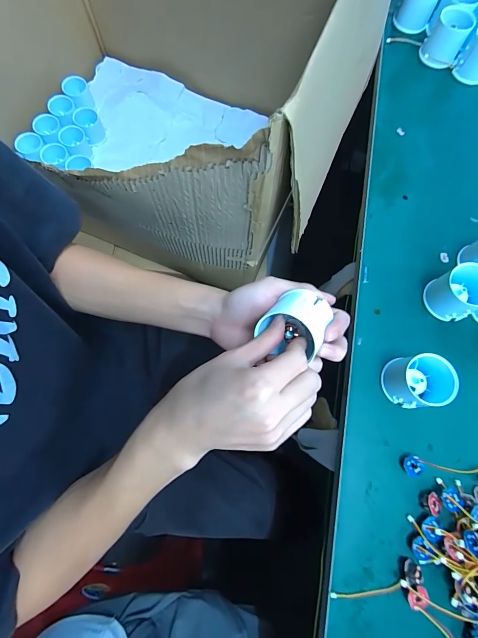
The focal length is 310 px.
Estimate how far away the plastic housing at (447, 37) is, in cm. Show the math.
Edge pixels: (464, 7), (429, 67)
Real size ~ 10.8 cm
Size in pixels = sqrt((464 - 429)**2 + (67 - 7)**2) = 69 px
Depth = focal length * real size / size in pixels = 310 * 10.8 / 69 = 48.5 cm
